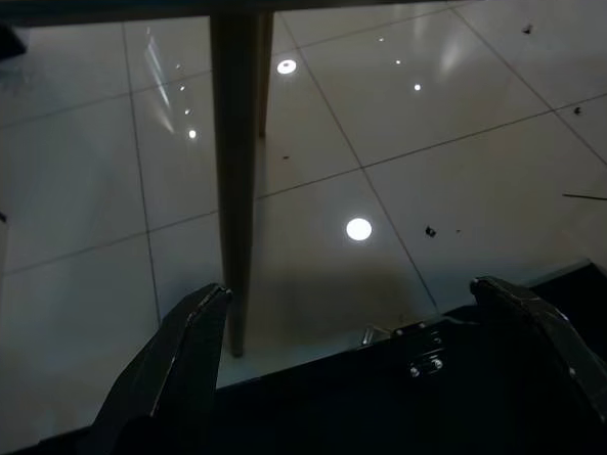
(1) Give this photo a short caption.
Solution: Gripper above a shiny tiled floor
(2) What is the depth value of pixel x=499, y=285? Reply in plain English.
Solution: Along the camera's viewing axis, pixel x=499, y=285 is 0.101 m out.
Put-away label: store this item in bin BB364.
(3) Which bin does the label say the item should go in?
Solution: BB364
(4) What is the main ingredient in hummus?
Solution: Chickpeas
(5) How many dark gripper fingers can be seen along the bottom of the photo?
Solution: Two
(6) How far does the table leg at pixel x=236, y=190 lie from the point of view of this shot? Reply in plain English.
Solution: The table leg at pixel x=236, y=190 lies at roughly 0.508 m from the camera.
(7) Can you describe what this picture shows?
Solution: A dark gripper is held over a glossy, pale tiled floor with light reflections, small dark bits of debris and furniture legs standing on it.
